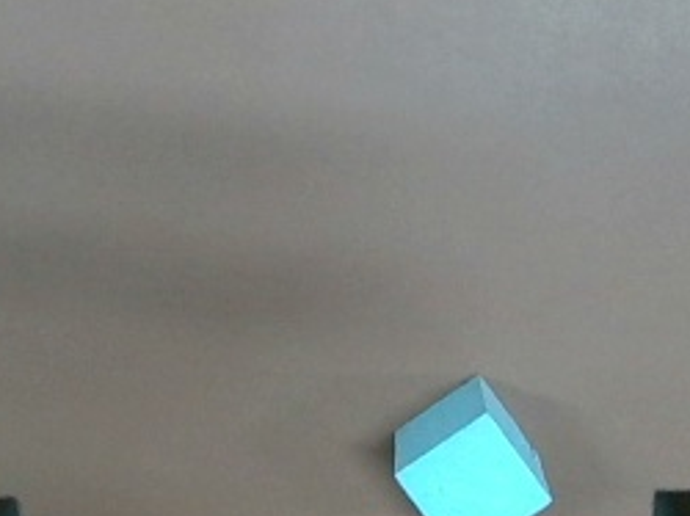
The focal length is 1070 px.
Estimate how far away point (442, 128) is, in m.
0.58
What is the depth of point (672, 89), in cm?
58.2
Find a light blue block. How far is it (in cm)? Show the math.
Pixel: (470, 473)
Opposite edges: (418, 505), (520, 434)
Apparent span = √((520 - 418)² + (505 - 434)²) = 124 px
True span ≈ 6.3 cm
Distance from the camera = focal length · true span / apparent span = 1070 · 6.3 / 124 = 54.4 cm
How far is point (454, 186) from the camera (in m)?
0.59
